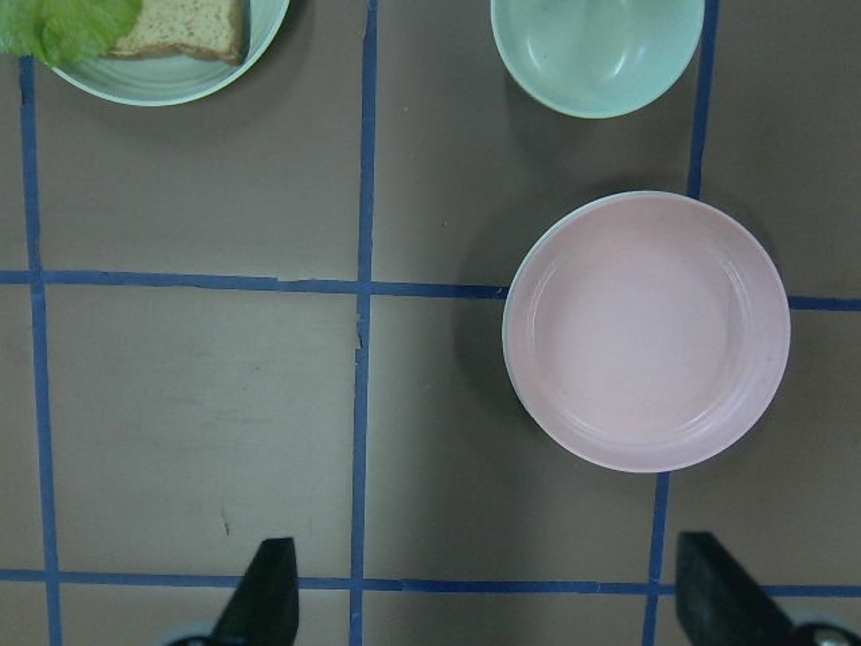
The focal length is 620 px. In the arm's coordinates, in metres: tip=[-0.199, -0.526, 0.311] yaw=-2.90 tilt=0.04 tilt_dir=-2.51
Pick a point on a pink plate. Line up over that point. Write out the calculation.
Pink plate: pixel (647, 316)
Going straight down, the gripper lands at: (438, 360)
Error right in the picture ≈ 0.158 m
Error up in the picture ≈ 0.030 m
Picture right, in the arm's axes = (cos(yaw), sin(yaw)) = (cos(-2.90), sin(-2.90)) = (-0.971, -0.239)
Picture up, in the arm's axes = (-sin(yaw), cos(yaw)) = (0.239, -0.971)
Move = error right × picture right + error up × picture up = 0.158 × (-0.971, -0.239) + 0.030 × (0.239, -0.971) = (-0.146, -0.067) m
Target = tip + move = (-0.199, -0.526) + (-0.146, -0.067) = (-0.345, -0.593) m
Length of the move = √((-0.146)² + (-0.067)²) = 0.161 m
Already lined up (within 0.02 m)? 0.161 ≥ 0.02, so no
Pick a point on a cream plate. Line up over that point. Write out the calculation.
Cream plate: pixel (171, 80)
Going straight down, the gripper lands at: (438, 360)
Error right in the picture ≈ -0.182 m
Error up in the picture ≈ 0.205 m
Picture right, in the arm's axes = (cos(yaw), sin(yaw)) = (cos(-2.90), sin(-2.90)) = (-0.971, -0.239)
Picture up, in the arm's axes = (-sin(yaw), cos(yaw)) = (0.239, -0.971)
Move = error right × picture right + error up × picture up = -0.182 × (-0.971, -0.239) + 0.205 × (0.239, -0.971) = (0.226, -0.156) m
Target = tip + move = (-0.199, -0.526) + (0.226, -0.156) = (0.027, -0.682) m
Length of the move = √(0.226² + (-0.156)²) = 0.275 m
Already lined up (within 0.02 m)? 0.275 ≥ 0.02, so no
